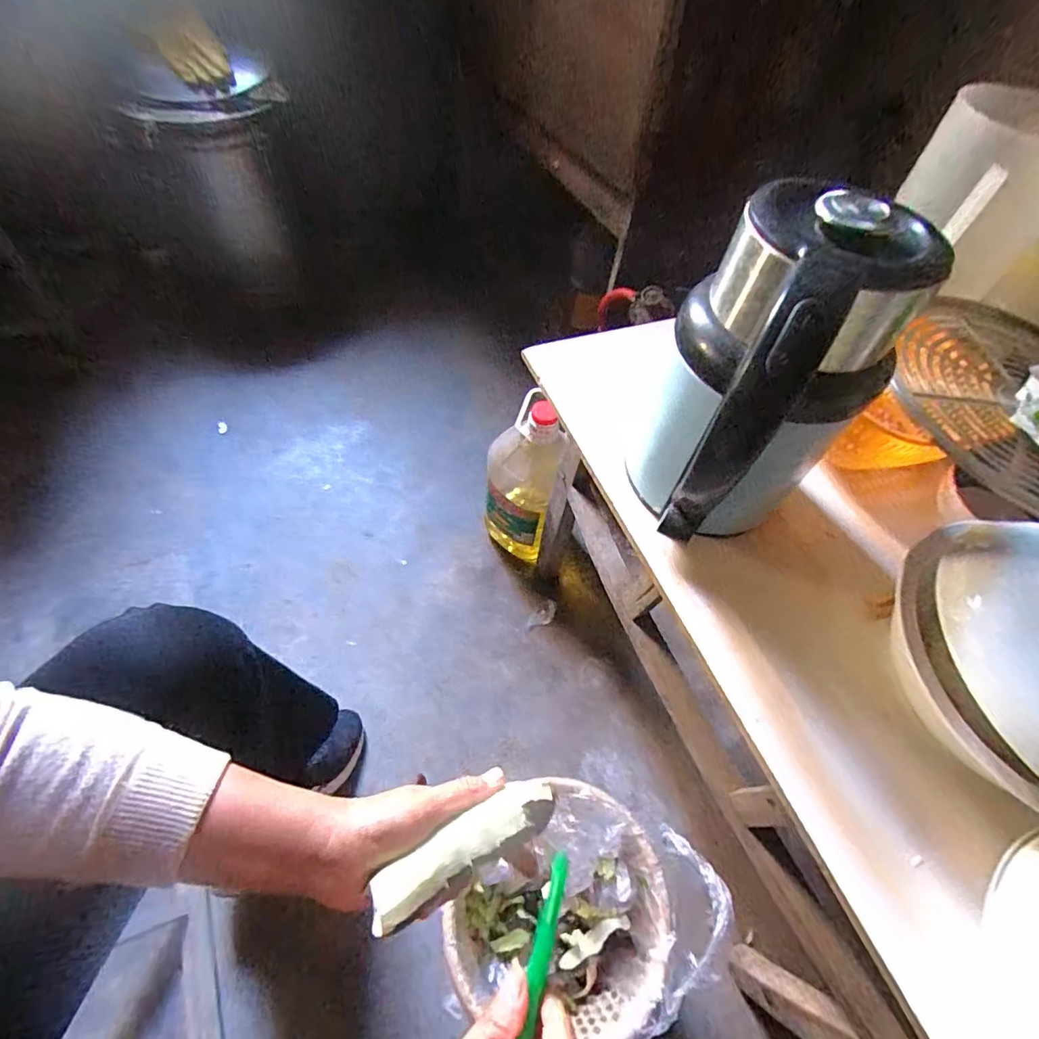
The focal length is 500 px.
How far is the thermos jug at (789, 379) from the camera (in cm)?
37.0
